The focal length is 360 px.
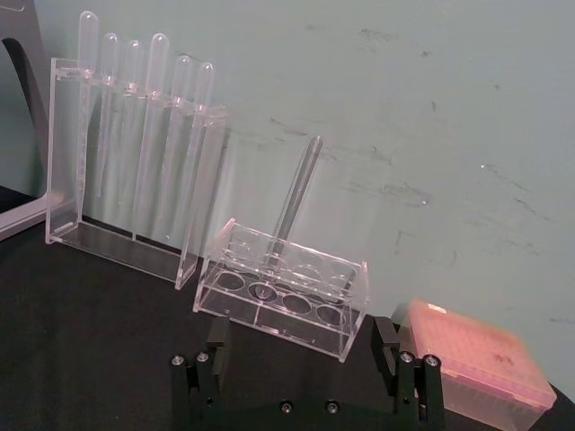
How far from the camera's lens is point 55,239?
37.4 cm

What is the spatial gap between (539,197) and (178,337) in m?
0.365

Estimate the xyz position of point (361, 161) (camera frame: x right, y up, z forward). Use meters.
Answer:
(0.078, 0.056, 0.360)

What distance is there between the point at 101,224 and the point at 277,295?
0.768ft

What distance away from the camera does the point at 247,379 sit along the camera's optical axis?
28.9 cm

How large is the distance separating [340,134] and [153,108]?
19.7 centimetres

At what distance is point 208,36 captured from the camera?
0.344 metres

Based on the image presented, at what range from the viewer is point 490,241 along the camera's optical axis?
1.199ft

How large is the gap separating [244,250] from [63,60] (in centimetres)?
25.1

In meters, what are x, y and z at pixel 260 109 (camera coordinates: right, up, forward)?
(-0.025, 0.108, 0.360)

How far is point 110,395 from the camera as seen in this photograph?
0.244 meters

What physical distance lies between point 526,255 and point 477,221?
64 mm

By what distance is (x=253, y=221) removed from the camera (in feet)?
1.333

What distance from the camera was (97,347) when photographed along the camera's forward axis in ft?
0.900

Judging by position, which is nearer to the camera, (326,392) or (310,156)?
(326,392)

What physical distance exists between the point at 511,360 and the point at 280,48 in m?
0.365

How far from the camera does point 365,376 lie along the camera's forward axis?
1.085ft

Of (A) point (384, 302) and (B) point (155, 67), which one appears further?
(A) point (384, 302)

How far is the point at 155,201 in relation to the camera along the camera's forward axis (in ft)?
1.364

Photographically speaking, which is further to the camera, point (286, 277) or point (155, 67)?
point (286, 277)

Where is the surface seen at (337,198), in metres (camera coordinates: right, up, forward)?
(0.056, 0.018, 0.379)
